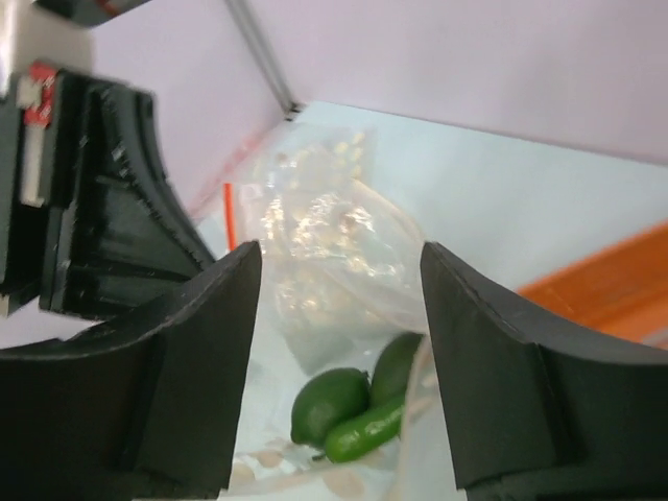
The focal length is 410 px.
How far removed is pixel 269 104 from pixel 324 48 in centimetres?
28.1

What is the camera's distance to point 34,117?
0.540 ft

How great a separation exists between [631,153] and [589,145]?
4.7cm

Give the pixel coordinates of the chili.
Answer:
(366, 434)

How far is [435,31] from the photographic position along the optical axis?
0.53m

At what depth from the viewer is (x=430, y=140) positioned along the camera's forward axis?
0.70 metres

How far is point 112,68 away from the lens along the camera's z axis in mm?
677

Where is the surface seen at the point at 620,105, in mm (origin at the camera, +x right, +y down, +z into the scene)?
(329, -172, 470)

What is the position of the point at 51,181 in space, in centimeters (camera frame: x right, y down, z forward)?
(-10.7, -3.0, 16.5)

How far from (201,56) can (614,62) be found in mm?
657

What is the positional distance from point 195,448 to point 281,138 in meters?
0.84

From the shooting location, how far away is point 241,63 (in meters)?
0.84

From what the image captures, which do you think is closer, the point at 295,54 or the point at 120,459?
the point at 120,459

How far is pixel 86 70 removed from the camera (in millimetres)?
177

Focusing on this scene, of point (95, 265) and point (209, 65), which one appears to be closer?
point (95, 265)

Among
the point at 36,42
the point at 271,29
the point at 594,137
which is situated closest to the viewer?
the point at 36,42

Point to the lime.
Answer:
(328, 406)

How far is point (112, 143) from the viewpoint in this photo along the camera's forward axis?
177 millimetres

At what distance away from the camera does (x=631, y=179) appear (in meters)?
0.53
